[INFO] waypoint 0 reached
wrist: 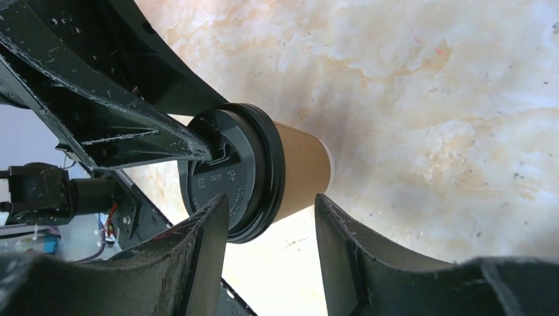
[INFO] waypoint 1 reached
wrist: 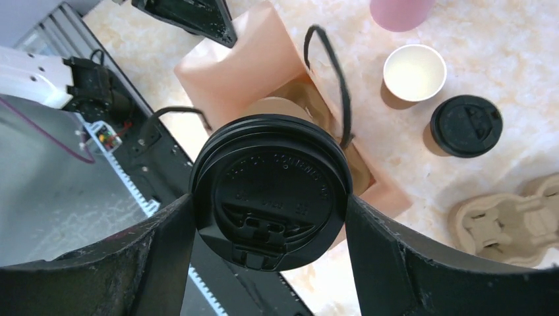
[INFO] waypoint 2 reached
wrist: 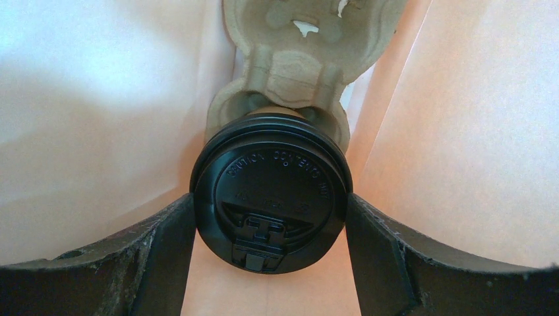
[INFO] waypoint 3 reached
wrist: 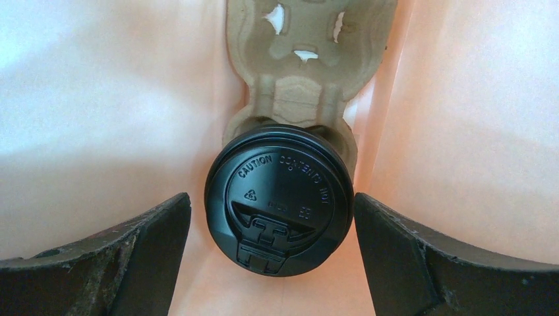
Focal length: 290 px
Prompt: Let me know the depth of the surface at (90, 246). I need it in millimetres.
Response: 80

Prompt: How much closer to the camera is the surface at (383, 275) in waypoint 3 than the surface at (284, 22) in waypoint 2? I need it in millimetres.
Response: 60

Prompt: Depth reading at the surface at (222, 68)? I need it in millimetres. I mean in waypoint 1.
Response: 306

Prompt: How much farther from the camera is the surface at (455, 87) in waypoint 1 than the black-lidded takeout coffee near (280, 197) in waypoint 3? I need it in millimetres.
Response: 343

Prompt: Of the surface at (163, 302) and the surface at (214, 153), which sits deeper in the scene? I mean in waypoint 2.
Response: surface at (214, 153)

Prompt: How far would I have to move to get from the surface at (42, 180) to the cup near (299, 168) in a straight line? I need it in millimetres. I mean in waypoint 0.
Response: 424

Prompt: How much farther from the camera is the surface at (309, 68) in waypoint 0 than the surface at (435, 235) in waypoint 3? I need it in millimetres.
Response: 164

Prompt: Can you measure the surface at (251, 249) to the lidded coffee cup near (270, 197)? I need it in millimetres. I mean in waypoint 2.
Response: 31

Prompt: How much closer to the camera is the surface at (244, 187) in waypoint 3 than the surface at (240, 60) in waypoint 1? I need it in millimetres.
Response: 161

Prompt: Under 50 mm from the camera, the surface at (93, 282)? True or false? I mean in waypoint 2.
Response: false

